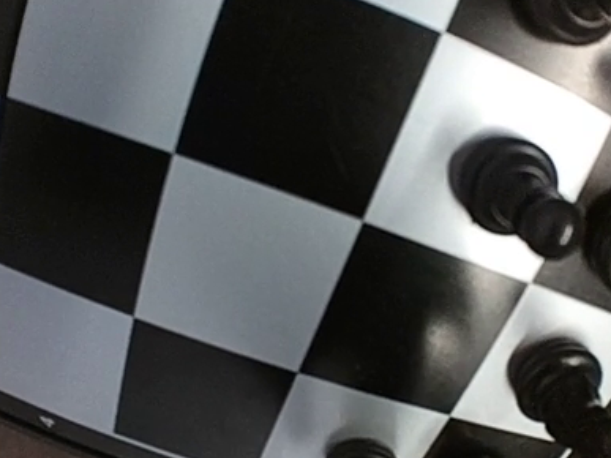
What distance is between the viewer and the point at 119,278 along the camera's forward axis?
0.09 meters

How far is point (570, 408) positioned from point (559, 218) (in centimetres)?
4.0

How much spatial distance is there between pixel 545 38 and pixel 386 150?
0.03 metres

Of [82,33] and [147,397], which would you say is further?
[147,397]

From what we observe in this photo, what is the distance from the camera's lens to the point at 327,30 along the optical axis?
0.239 ft

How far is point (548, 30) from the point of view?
0.220 feet

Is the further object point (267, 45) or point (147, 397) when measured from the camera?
point (147, 397)

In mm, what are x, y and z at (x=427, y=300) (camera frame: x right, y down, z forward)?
(21, 12, 88)

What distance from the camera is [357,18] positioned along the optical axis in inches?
2.84

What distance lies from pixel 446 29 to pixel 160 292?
6.3cm

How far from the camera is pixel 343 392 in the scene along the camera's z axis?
0.10 m

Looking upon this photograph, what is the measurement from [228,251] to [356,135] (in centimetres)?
2.8

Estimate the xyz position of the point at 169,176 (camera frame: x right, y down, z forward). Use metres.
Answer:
(-0.021, -0.008, 0.082)

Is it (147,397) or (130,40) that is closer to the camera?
(130,40)

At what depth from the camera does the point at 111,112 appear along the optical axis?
79mm

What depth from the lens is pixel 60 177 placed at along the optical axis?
0.272 ft

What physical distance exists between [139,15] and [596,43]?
0.224 ft

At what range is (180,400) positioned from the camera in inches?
3.88

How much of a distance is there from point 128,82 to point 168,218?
2.3 cm

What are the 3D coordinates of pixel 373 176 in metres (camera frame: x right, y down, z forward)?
(0.010, -0.008, 0.080)

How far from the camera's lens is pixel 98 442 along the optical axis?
10.5 cm
